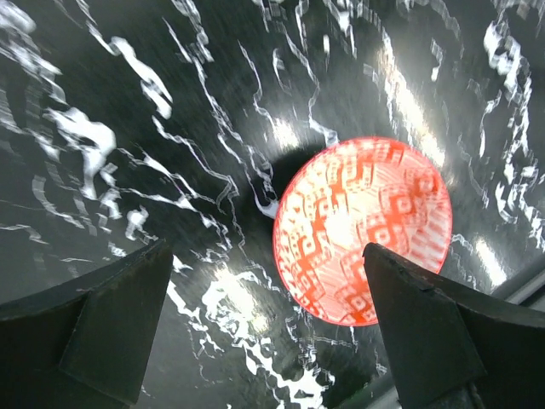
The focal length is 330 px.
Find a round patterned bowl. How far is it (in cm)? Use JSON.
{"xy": [366, 191], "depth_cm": 24.5}
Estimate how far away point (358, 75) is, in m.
0.24
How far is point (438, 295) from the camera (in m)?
0.09
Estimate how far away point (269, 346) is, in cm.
26.4
